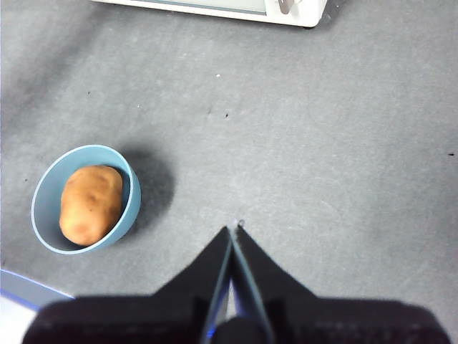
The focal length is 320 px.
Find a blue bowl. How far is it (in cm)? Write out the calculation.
Pixel: (45, 213)
Endpoints: (31, 214), (139, 183)
Apparent size = sqrt((139 - 31)**2 + (214 - 183)**2) = 112 px
Actual size ~ 12.0 cm
Depth = focal length * actual size / apparent size = 320 * 12.0 / 112 = 34.3 cm
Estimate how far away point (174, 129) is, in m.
0.414
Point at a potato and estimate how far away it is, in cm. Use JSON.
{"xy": [91, 197], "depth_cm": 33.9}
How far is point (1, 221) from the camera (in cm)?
42.3
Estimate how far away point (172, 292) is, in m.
0.080
